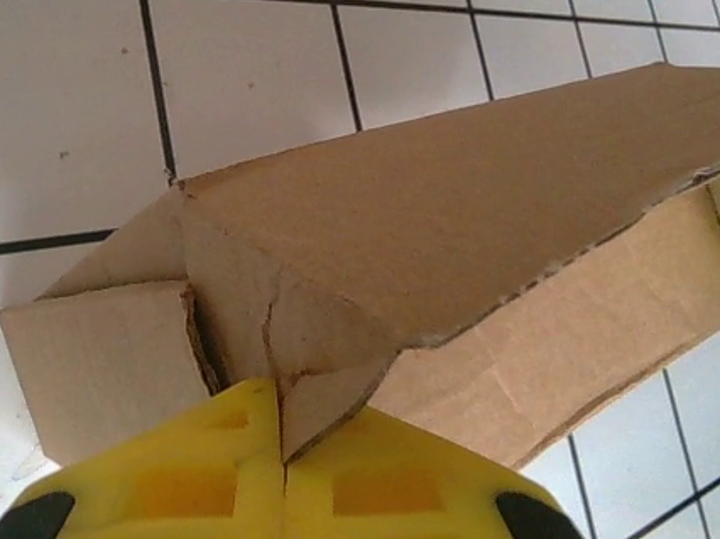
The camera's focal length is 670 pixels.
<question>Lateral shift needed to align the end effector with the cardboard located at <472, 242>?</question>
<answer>The horizontal offset in the image from the tool tip to the cardboard located at <472, 242> is 2.5cm right.</answer>
